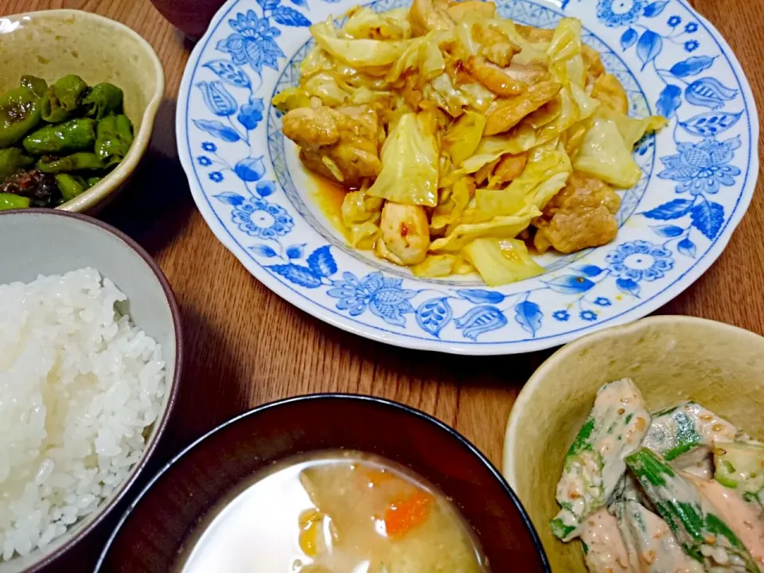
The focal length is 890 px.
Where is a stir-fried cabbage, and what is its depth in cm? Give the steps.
Position in the image: (464, 137)
Opposite edges: (276, 95), (639, 178)
Apparent size = sqrt((639 - 276)^2 + (178 - 95)^2) = 372 px
Real size: about 16.5 cm
Distance from the camera = focal length * real size / apparent size = 890 * 16.5 / 372 = 39.5 cm
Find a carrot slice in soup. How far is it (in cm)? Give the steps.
Position in the image: (407, 513)
Opposite edges: (385, 530), (430, 495)
Apparent size = sqrt((430 - 385)^2 + (530 - 495)^2) = 57 px
Real size: about 1.9 cm
Distance from the camera = focal length * real size / apparent size = 890 * 1.9 / 57 = 29.7 cm
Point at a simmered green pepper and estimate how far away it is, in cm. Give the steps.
Position in the image: (62, 138)
Opposite edges: (24, 145), (95, 131)
Apparent size = sqrt((95 - 24)^2 + (145 - 131)^2) = 72 px
Real size: about 3.2 cm
Distance from the camera = focal length * real size / apparent size = 890 * 3.2 / 72 = 39.6 cm
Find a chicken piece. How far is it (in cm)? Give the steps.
Position in the image: (337, 142)
Opposite edges: (283, 117), (381, 163)
Apparent size = sqrt((381 - 283)^2 + (163 - 117)^2) = 108 px
Real size: about 4.8 cm
Distance from the camera = focal length * real size / apparent size = 890 * 4.8 / 108 = 39.6 cm
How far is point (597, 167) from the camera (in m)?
0.40
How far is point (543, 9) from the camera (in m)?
0.45
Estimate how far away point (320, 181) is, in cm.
41.6
